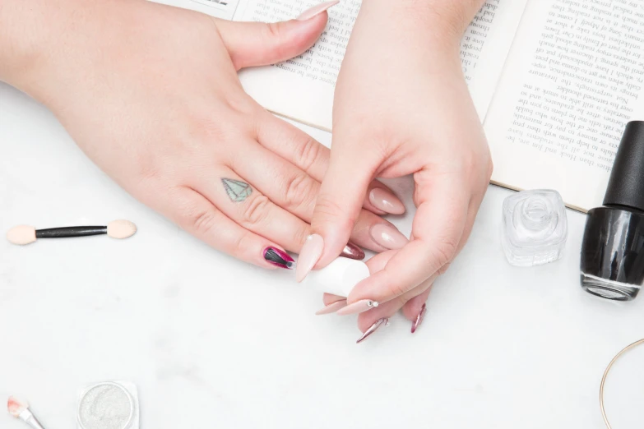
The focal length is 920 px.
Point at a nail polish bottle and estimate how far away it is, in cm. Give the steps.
Position in the image: (534, 228)
Edges: (528, 265), (540, 189)
Apparent size = sqrt((540 - 528)**2 + (265 - 189)**2) = 77 px
Real size ~ 3.3 cm
Depth = focal length * real size / apparent size = 920 * 3.3 / 77 = 39.4 cm
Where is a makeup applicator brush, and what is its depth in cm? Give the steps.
Position in the image: (71, 232)
Edges: (6, 235), (135, 228)
Apparent size = sqrt((135 - 6)**2 + (235 - 228)**2) = 129 px
Real size ~ 5.6 cm
Depth = focal length * real size / apparent size = 920 * 5.6 / 129 = 39.9 cm
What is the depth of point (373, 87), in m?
0.368
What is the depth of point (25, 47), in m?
0.391
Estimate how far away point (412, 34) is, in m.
0.376
